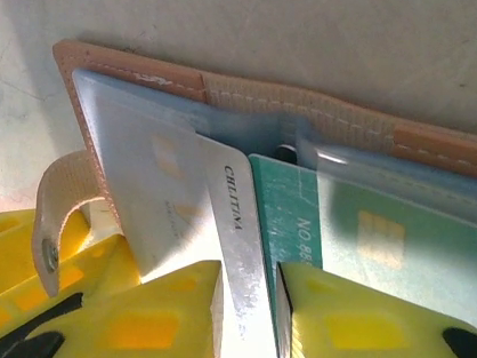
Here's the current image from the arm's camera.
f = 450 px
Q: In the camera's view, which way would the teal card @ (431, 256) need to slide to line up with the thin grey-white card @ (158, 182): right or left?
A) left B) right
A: A
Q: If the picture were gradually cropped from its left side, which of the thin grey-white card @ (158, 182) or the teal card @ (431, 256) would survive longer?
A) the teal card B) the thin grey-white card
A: A
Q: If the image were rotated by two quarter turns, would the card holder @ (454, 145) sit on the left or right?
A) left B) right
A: A
